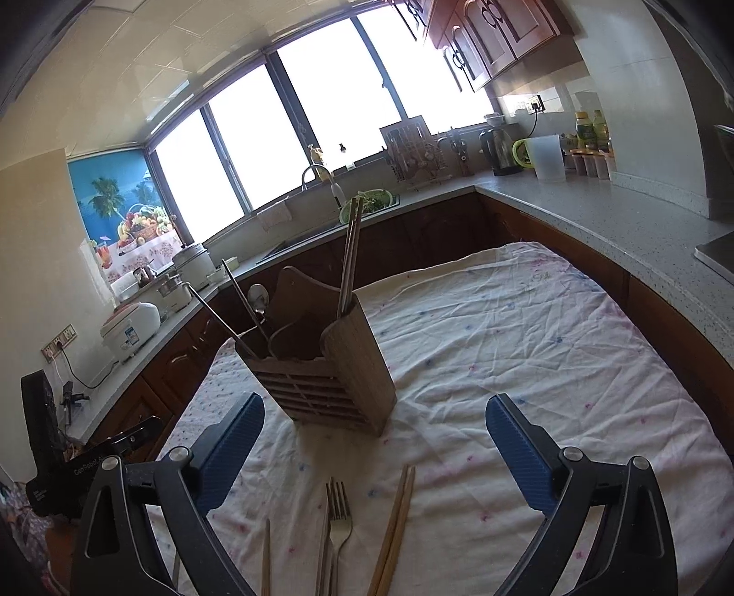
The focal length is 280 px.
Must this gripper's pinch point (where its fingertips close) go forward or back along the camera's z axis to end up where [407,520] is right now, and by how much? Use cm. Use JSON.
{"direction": "forward", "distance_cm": 6.4}

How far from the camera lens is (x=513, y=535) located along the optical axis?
5.68 inches

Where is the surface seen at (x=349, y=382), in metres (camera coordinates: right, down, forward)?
(-0.022, 0.062, 0.254)

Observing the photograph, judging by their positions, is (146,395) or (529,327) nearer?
(529,327)

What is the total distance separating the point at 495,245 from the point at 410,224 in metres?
0.39

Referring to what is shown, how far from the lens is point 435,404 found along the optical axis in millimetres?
297

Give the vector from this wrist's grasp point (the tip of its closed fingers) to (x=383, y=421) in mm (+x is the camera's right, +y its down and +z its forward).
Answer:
(10, 81, 166)

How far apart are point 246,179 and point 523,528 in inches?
91.48

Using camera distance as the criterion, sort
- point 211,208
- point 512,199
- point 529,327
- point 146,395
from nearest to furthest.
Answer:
point 529,327 → point 512,199 → point 146,395 → point 211,208

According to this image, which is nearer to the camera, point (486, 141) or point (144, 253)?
point (486, 141)

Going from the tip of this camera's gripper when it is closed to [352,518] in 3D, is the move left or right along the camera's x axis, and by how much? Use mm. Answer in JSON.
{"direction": "left", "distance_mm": 20}

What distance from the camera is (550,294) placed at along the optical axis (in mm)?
361

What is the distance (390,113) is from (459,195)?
0.96 meters

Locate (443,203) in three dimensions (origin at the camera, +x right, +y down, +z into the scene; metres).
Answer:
(0.306, -0.481, 1.131)

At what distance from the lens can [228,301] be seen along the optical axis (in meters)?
1.46

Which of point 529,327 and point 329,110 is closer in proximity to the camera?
point 529,327

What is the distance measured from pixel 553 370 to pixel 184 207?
2.66 metres

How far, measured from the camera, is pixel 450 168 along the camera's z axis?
1.39 meters

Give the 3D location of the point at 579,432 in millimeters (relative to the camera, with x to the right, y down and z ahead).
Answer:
(185, 105, 187)

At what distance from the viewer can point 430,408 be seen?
11.58 inches

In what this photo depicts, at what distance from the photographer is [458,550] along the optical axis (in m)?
0.15

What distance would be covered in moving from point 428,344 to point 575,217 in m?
0.41

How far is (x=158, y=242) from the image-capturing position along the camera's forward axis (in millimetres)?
1713

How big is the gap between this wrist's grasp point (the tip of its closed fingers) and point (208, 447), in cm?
7.9

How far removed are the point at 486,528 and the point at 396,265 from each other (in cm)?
120.6

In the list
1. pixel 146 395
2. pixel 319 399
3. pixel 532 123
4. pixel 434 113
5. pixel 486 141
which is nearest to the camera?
pixel 319 399

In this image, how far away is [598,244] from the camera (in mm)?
347
